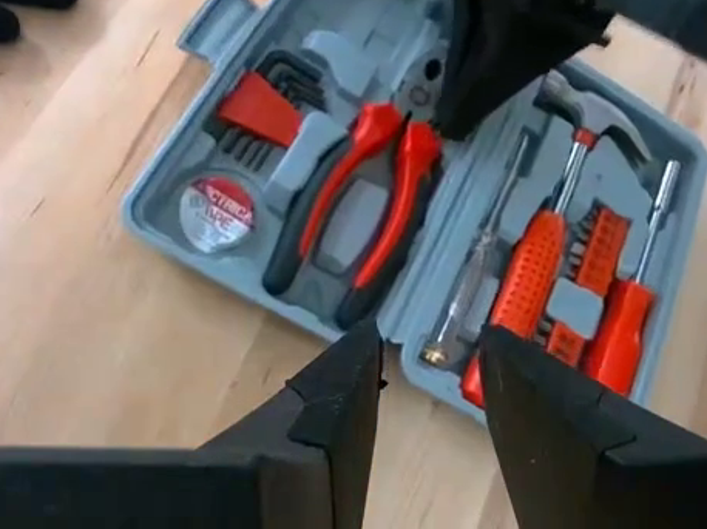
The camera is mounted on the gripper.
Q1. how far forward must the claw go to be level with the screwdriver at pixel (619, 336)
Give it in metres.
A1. 0.124 m.

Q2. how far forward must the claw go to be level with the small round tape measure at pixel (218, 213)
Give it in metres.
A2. 0.114 m.

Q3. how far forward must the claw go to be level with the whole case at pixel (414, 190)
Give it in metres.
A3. 0.137 m.

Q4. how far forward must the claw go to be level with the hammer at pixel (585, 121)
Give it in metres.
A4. 0.189 m.

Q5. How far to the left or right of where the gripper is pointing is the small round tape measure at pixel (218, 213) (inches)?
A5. Left: 3.2 in.

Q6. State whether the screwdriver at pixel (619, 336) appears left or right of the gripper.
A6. Right.

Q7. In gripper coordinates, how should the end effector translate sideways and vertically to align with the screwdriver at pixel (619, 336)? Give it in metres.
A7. Right: 0.109 m, down: 0.068 m.

